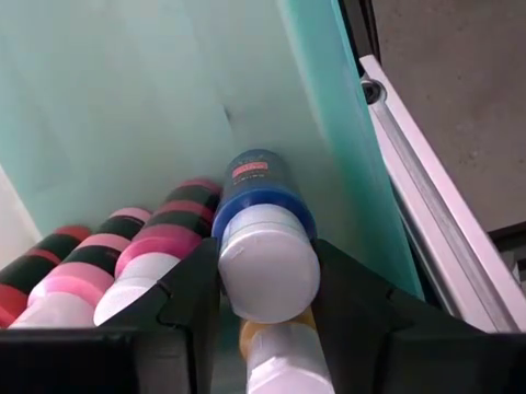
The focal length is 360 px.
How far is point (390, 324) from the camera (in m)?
0.060
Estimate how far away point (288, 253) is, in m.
0.086
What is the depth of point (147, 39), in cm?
16.7
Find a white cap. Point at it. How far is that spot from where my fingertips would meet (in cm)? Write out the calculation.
Where the fingertips would meet: at (263, 261), depth ≈ 11.0 cm
White cap: at (267, 262), depth ≈ 8.7 cm
Ahead = object depth − fingertip depth = 8.7 − 11.0 = -2.3 cm
Right of the fingertips ≈ -0.1 cm
Down from the fingertips ≈ -0.4 cm
Straight-line distance = √(ahead² + right² + down²) = √((-2.3)² + (-0.1)² + (-0.4)²) = 2.3 cm
